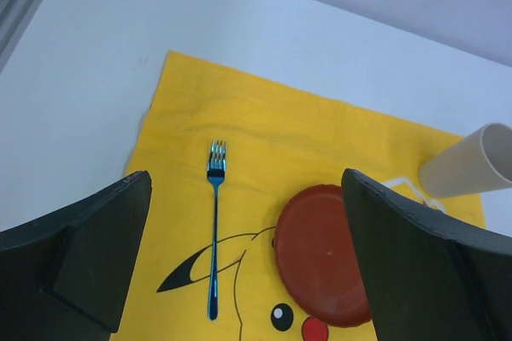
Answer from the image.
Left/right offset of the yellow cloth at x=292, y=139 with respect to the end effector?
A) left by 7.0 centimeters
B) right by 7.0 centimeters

B

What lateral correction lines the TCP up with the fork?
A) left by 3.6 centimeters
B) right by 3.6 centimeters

A

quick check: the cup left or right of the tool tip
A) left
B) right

B

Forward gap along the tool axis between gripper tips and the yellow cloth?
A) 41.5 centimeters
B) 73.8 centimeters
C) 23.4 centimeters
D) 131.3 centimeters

C

